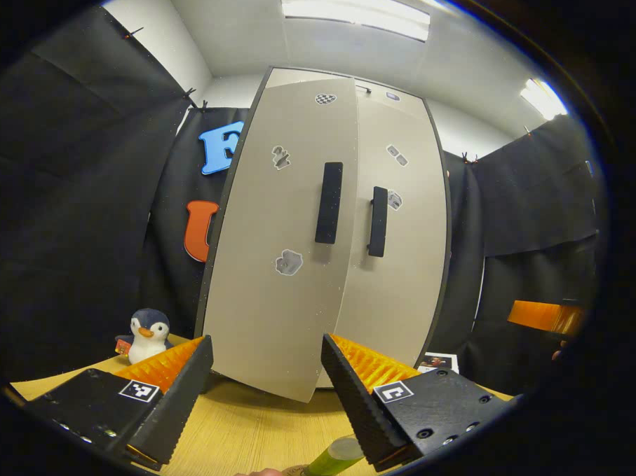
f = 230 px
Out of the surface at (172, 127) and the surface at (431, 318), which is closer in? The surface at (431, 318)
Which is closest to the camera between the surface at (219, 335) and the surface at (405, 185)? The surface at (219, 335)
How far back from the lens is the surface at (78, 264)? Approximately 15.8 inches
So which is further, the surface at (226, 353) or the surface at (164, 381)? The surface at (226, 353)
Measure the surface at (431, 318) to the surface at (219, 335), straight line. Approximately 19.1 inches
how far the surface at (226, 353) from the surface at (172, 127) Approximately 46.5 inches
